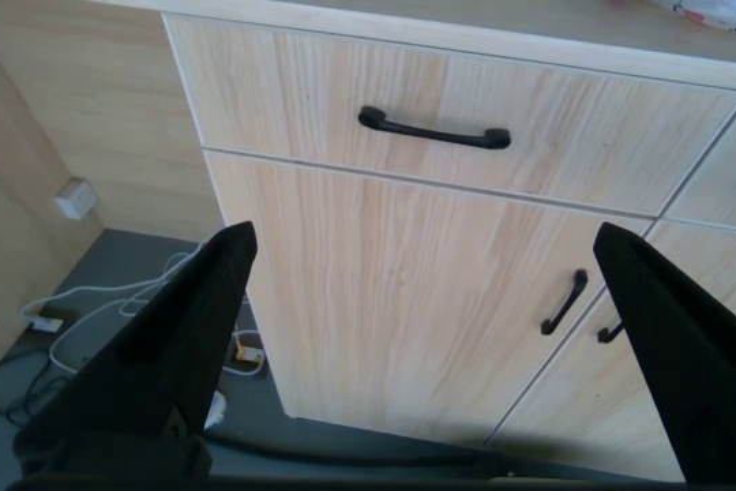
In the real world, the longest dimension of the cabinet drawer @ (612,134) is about 44.4 centimetres.
